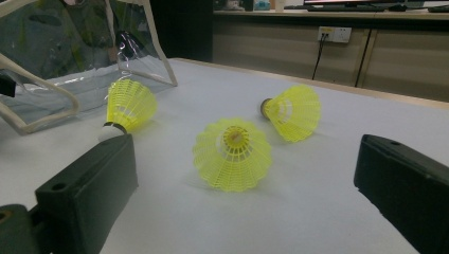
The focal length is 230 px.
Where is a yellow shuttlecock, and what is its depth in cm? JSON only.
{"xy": [231, 148], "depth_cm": 23.6}
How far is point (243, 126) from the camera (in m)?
0.207
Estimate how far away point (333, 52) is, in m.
1.379
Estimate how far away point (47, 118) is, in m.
0.302
